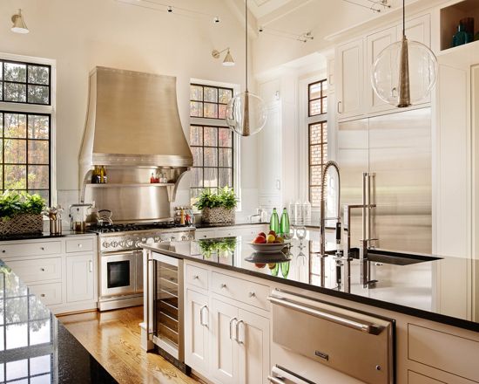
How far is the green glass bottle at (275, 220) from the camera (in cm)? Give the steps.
Opposite edges: (275, 207), (275, 234)
Actual span ≈ 20.1 cm
Apparent span = 234 - 207 = 27 px
Focal length ≈ 470 px
Distance from the camera = focal length × actual span / apparent span = 470 × 20.1 / 27 = 349.9 cm
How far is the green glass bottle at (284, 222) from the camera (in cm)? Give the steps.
Opposite edges: (284, 207), (284, 237)
Actual span ≈ 22.8 cm
Apparent span = 237 - 207 = 30 px
Distance from the camera = focal length × actual span / apparent span = 470 × 22.8 / 30 = 357.2 cm
